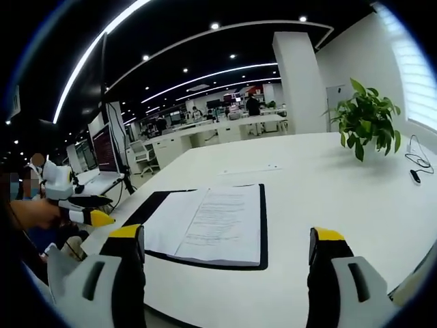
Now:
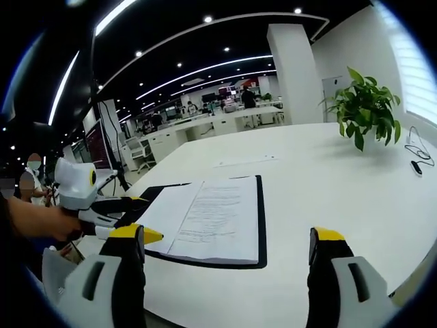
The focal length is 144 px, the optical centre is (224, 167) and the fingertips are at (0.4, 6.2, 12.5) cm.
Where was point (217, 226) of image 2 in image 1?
[222, 231]
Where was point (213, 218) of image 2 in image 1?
[218, 223]
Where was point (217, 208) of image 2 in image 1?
[222, 214]
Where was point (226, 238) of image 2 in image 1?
[230, 242]
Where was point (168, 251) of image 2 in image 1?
[175, 253]
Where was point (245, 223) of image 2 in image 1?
[248, 228]
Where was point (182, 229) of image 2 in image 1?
[189, 233]
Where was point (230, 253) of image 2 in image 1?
[233, 256]
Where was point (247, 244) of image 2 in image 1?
[250, 248]
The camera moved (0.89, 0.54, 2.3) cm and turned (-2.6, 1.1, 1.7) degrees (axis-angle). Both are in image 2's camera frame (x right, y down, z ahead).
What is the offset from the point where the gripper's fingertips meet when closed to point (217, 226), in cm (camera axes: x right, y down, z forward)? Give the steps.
In image 1: (222, 231)
Lens distortion: small
With the camera's turn undone = (222, 231) rotated by (2.6, -1.1, -1.7) degrees = (221, 223)
Disparity in x = 221 - 217 = 4 px, too small to triangulate
Depth by eye: about 30.1 cm
Right of the camera: about -1.5 cm
Down from the camera: about 13.1 cm
From the fingertips = (right, down, depth) - fingertips = (-1.5, 13.1, 30.1) - (0.4, 6.2, 12.5) = (-1.9, 6.9, 17.6) cm
Would the fingertips close on that exact spot? no
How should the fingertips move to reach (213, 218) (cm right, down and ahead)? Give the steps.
In image 1: (218, 223)
Lens distortion: small
With the camera's turn undone = (218, 223) rotated by (2.6, -1.1, -1.7) degrees = (217, 216)
Disparity in x = 217 - 213 = 4 px, too small to triangulate
Depth by eye: about 33.0 cm
Right of the camera: about -2.6 cm
Down from the camera: about 12.2 cm
From the fingertips = (right, down, depth) - fingertips = (-2.6, 12.2, 33.0) - (0.4, 6.2, 12.5) = (-3.0, 6.0, 20.5) cm
Would the fingertips close on that exact spot? no
